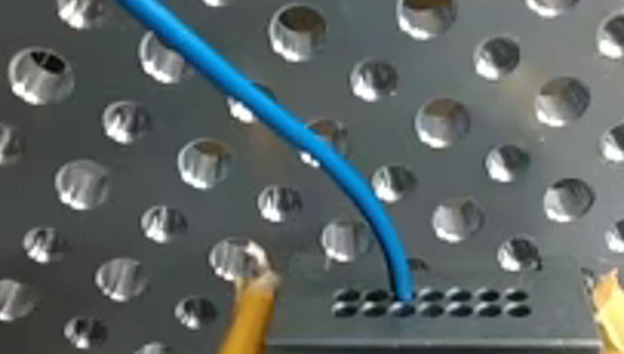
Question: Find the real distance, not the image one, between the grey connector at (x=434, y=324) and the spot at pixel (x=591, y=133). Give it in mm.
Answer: 57 millimetres

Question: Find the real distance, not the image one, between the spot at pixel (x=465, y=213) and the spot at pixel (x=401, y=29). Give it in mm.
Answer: 39 millimetres

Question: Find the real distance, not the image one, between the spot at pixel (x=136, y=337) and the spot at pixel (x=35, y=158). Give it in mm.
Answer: 40 millimetres

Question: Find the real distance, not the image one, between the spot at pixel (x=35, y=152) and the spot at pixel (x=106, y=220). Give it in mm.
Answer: 16 millimetres

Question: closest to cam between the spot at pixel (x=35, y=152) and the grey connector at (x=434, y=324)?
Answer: the grey connector at (x=434, y=324)

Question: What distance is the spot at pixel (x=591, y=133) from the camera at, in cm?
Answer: 15.4 centimetres

